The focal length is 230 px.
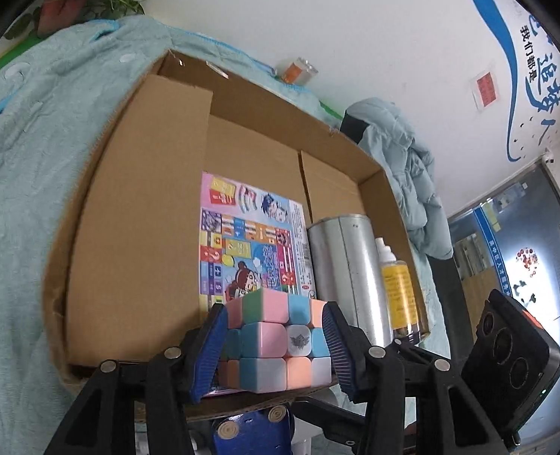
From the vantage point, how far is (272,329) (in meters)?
0.11

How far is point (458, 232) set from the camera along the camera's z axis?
1.98 meters

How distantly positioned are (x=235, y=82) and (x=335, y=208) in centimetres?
24.7

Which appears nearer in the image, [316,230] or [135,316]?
[135,316]

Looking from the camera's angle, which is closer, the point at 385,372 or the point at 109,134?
the point at 385,372

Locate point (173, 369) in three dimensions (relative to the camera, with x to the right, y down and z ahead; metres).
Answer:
(-0.037, 0.049, 0.063)

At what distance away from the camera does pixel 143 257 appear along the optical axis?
0.11 m

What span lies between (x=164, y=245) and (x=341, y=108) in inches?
36.57

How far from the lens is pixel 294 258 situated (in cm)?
22.5

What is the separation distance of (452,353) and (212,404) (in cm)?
278.8

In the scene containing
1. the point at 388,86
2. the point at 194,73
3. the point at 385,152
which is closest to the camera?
the point at 194,73

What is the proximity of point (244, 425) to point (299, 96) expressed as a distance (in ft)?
2.39

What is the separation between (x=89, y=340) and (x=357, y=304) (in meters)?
0.21

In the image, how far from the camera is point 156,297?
0.11m

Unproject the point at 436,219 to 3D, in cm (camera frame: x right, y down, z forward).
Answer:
(43.8, -3.2, 54.2)

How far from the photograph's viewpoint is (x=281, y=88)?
1.883 feet

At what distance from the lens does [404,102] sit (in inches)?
32.11

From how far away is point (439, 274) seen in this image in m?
2.09

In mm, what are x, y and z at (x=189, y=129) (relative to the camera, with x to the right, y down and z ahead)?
(-76, -86, 176)

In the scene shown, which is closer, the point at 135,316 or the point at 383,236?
the point at 135,316

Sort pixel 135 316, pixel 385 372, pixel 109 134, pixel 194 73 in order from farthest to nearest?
1. pixel 194 73
2. pixel 109 134
3. pixel 135 316
4. pixel 385 372

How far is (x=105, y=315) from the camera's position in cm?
8.5

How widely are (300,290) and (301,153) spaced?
0.26 metres
